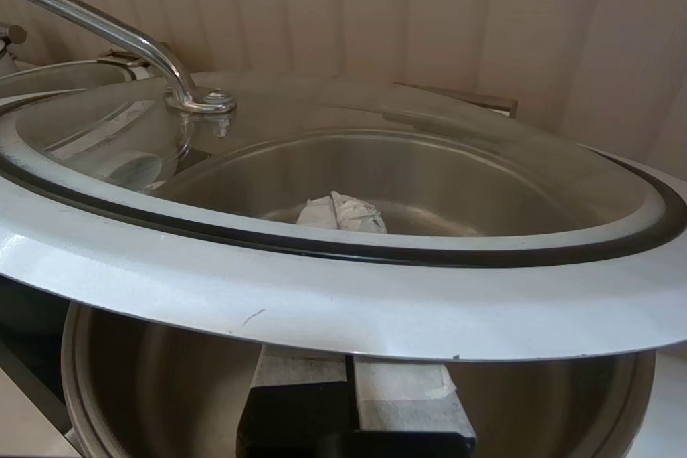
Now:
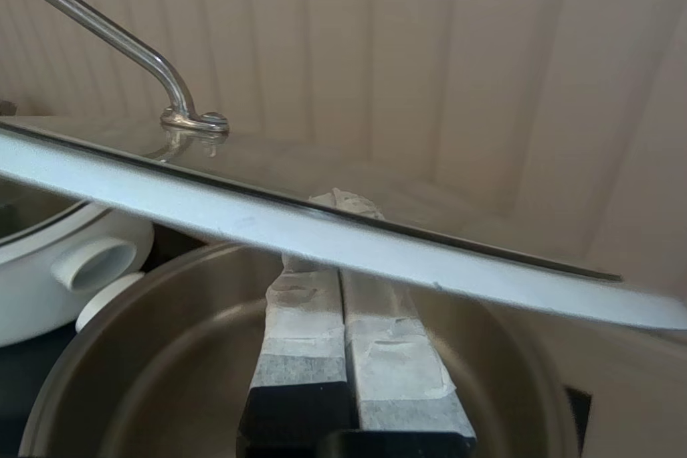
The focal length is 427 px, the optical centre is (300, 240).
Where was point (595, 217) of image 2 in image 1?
[665, 109]
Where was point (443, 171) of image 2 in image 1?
[489, 69]
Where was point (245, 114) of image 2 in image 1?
[268, 21]
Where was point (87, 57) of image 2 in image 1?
out of view
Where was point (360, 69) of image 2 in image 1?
out of view
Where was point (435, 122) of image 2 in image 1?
[483, 11]
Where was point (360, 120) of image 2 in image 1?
[396, 15]
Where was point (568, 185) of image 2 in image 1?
[635, 74]
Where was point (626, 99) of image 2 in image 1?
out of view
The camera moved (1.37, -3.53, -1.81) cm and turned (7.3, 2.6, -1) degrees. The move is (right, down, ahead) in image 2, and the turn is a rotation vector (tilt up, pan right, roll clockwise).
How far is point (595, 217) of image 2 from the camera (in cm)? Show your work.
Match in image 1: (665, 109)
Lens distortion: too large to triangulate
Depth by eye ~ 37.4 cm
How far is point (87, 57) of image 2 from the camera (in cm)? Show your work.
Match in image 1: out of view, so can't triangulate
Depth by eye ~ 67.9 cm
